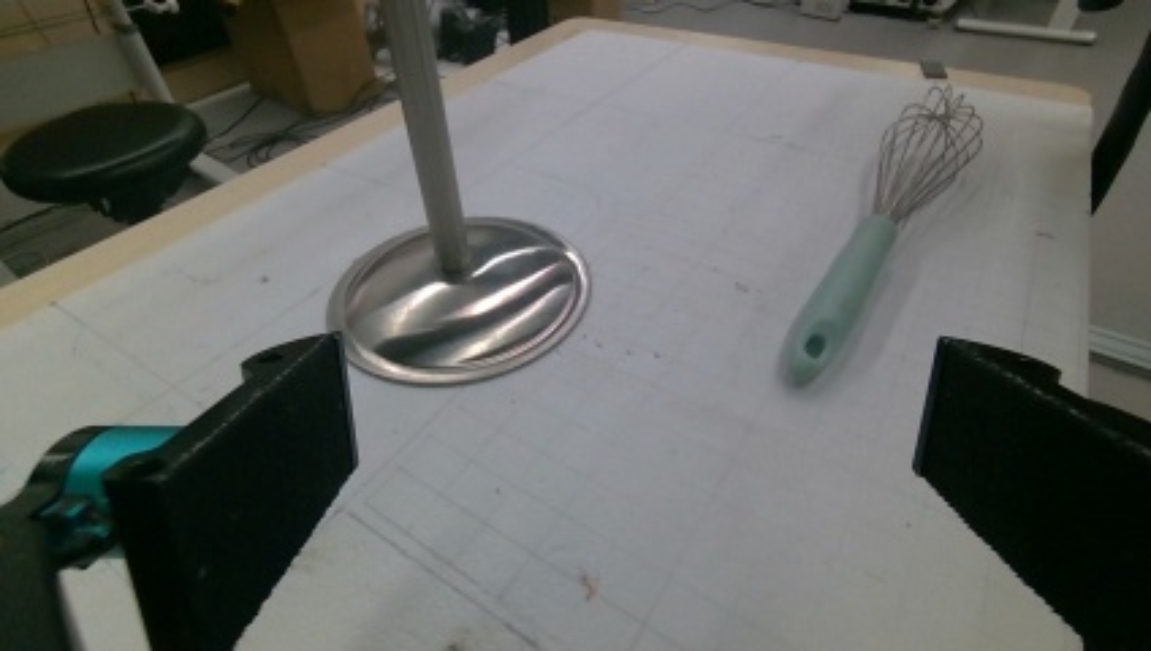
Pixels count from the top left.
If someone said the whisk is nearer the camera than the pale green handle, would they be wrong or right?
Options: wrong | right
wrong
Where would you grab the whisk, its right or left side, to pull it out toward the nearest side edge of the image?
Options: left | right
right
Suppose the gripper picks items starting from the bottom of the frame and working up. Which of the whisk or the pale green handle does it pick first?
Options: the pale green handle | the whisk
the pale green handle
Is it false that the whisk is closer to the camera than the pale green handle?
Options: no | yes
yes
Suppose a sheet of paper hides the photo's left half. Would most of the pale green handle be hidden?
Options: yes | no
no
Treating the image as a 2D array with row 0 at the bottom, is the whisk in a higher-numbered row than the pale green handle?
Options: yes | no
yes
